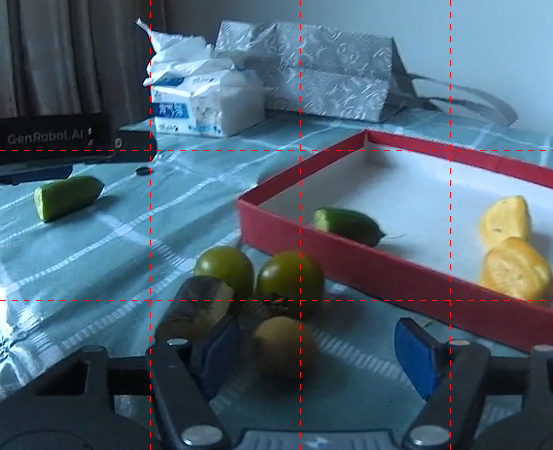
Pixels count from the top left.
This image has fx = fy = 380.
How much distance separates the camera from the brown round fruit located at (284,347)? 157 mm
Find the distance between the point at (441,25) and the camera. 618 mm
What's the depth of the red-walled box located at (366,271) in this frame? 199 mm
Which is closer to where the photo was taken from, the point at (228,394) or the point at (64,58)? the point at (228,394)
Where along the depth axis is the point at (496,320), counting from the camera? 158 mm
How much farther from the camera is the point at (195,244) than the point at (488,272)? 95 mm
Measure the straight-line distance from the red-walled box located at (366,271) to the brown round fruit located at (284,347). 67 mm
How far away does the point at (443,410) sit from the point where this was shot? 60 mm
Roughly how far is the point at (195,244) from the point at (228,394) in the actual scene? 127 mm
